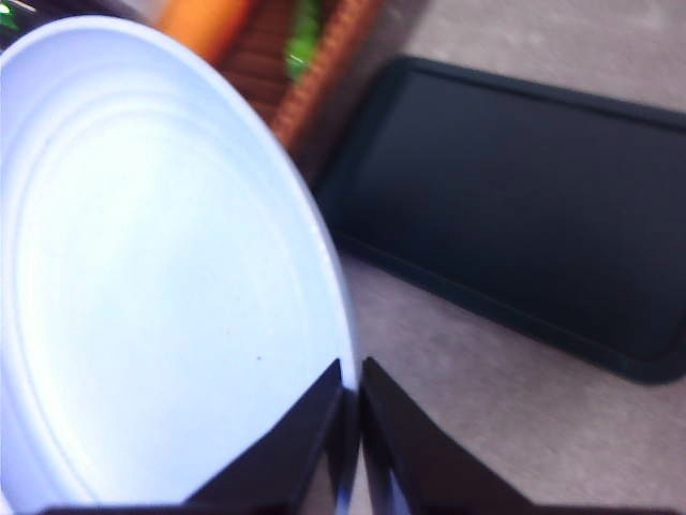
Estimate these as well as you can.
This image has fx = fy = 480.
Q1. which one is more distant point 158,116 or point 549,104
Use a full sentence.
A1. Out of point 158,116 and point 549,104, the one further from the camera is point 549,104.

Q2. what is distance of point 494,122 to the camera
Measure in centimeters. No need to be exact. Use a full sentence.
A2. The camera is separated from point 494,122 by 34 centimetres.

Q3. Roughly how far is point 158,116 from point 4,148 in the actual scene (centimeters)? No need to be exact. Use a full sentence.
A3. Point 4,148 lies at a distance from point 158,116 of about 7 centimetres.

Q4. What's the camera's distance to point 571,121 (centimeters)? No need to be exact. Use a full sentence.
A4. From the lens, point 571,121 is about 32 centimetres away.

